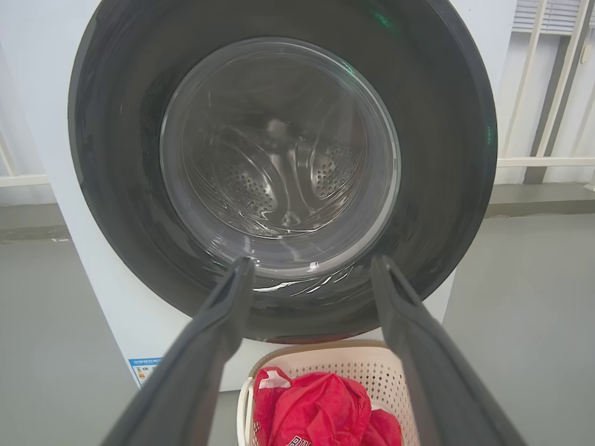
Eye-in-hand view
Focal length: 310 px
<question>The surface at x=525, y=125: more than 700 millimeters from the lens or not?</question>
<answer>yes</answer>
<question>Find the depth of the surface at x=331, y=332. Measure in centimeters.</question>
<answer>45.8</answer>
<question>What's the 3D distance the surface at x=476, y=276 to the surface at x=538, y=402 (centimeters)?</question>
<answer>42.2</answer>
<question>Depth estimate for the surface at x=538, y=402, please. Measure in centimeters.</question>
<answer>55.9</answer>
